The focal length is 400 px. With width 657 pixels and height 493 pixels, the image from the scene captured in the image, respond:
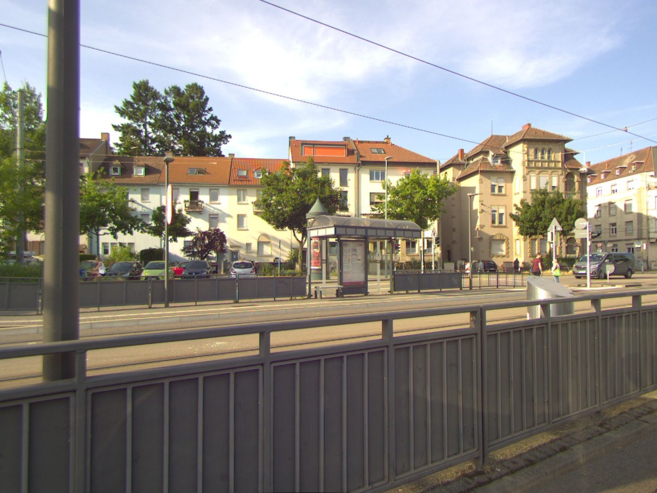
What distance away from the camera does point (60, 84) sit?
133 centimetres

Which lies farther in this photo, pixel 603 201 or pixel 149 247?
pixel 603 201

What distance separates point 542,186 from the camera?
43.4m

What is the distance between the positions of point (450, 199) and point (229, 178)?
30.4m

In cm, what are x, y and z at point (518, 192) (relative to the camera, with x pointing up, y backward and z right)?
(649, -5149, 2352)

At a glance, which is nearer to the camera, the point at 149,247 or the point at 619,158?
the point at 149,247

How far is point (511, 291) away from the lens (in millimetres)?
17745

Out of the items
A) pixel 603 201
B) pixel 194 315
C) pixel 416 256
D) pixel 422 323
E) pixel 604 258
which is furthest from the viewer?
pixel 603 201

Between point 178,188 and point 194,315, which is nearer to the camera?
point 194,315

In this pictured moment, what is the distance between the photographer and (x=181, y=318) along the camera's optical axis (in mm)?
9836

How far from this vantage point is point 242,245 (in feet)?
157

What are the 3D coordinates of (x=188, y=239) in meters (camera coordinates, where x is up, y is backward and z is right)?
(0.80, -46.88, -16.55)

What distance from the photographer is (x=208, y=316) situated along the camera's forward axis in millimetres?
10289

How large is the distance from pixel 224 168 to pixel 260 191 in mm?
11594

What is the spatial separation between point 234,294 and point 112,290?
3794 millimetres

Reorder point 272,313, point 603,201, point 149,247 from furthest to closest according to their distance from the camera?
point 603,201 > point 149,247 > point 272,313

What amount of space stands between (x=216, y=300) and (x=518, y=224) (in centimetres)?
3948

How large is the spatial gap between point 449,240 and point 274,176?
29340mm

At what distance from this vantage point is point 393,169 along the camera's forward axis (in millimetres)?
50823

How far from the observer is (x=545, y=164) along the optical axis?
51855mm

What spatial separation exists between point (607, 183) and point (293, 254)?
5917 cm

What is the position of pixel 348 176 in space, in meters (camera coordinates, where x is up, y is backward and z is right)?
(8.31, -49.83, 2.35)

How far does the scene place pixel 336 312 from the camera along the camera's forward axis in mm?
11150
